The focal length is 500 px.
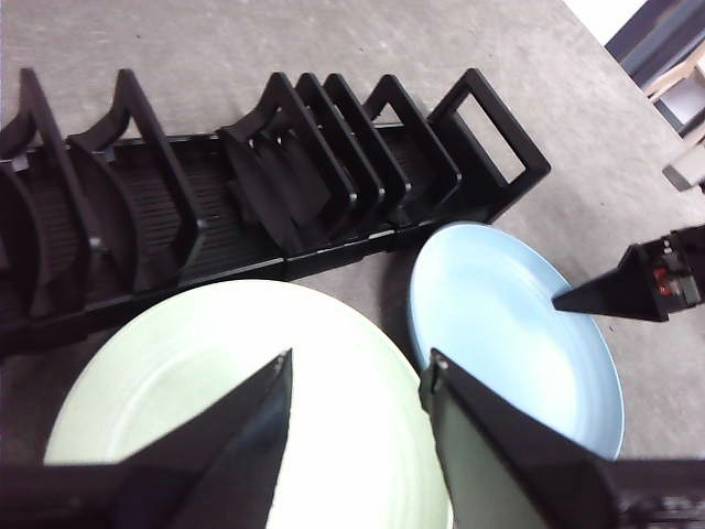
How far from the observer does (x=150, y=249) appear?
28.5cm

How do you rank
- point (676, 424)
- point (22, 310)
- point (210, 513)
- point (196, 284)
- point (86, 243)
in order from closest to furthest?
point (210, 513), point (86, 243), point (22, 310), point (196, 284), point (676, 424)

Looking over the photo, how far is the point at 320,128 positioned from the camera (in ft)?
1.087

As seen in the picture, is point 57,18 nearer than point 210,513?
No

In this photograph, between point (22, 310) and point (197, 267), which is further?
point (197, 267)

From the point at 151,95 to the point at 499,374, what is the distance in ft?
1.086

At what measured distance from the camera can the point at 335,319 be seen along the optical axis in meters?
0.313

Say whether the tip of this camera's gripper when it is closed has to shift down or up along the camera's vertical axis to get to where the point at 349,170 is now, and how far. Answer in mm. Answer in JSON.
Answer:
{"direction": "up", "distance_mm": 88}

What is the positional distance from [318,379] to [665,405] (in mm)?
336

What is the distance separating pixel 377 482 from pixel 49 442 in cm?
16.8

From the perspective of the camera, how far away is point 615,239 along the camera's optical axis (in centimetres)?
56.7

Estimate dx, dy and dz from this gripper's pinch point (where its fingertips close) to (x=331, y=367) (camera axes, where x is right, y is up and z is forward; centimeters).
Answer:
(-1.8, -3.7, 17.7)

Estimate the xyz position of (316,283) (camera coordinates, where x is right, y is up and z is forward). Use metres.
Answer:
(-0.031, -0.013, 0.349)

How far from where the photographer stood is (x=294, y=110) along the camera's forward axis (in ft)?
1.054

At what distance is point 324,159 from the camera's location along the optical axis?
0.308 metres

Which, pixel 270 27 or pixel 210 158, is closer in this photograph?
pixel 210 158

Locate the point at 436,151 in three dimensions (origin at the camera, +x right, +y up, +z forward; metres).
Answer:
(0.056, 0.084, 0.368)

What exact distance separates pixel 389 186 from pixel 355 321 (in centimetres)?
9.0

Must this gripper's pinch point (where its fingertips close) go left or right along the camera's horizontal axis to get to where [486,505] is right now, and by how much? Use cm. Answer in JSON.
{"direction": "right", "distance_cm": 2.3}

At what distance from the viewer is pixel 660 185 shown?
0.707 m

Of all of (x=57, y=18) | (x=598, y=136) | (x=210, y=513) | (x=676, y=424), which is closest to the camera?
(x=210, y=513)

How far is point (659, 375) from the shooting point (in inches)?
18.47

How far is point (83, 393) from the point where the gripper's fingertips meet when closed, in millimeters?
156

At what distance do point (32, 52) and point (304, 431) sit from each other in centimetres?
31.2

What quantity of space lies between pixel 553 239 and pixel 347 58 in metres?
0.281

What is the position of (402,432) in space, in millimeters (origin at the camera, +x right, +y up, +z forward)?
(25, -101, 304)

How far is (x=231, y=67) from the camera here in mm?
429
